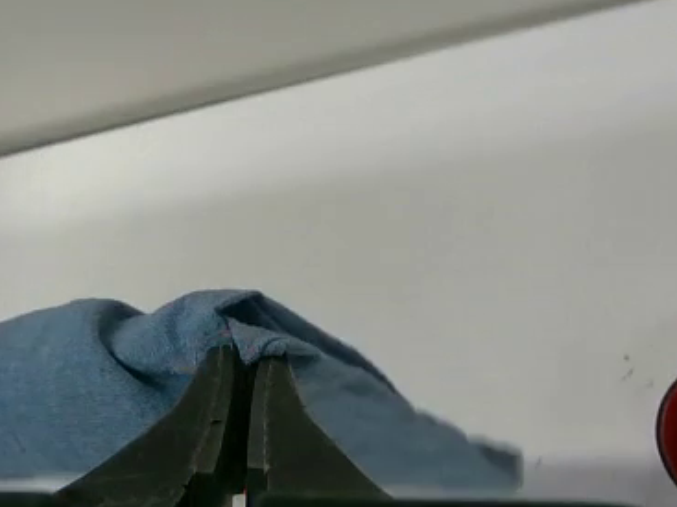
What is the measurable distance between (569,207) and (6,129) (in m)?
0.65

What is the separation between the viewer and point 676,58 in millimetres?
557

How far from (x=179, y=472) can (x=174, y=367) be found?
0.07 meters

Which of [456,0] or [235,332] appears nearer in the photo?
[235,332]

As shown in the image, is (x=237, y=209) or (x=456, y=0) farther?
(x=237, y=209)

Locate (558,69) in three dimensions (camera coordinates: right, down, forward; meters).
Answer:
(0.174, -0.147, 0.595)

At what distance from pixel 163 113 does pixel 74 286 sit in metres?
0.21

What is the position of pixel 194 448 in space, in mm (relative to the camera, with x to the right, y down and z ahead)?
(-18, 25, 90)

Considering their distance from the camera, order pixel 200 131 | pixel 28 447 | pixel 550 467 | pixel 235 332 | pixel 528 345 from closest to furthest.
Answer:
pixel 235 332, pixel 28 447, pixel 550 467, pixel 528 345, pixel 200 131

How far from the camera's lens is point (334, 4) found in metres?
0.61

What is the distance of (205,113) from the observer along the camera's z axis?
0.75 m

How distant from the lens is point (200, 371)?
127 millimetres

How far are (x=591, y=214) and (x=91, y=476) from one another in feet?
1.66

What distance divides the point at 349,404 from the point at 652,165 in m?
0.44

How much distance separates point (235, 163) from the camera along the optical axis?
2.319 ft

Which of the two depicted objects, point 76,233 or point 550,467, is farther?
point 76,233

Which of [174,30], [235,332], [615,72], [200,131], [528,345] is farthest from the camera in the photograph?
[200,131]

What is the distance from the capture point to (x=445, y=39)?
650mm

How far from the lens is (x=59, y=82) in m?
0.74

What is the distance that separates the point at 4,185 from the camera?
861 mm

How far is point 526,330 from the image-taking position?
525mm

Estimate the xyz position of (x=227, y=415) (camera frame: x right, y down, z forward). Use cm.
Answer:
(-1.6, 2.3, 10.3)

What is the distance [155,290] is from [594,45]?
0.44 meters
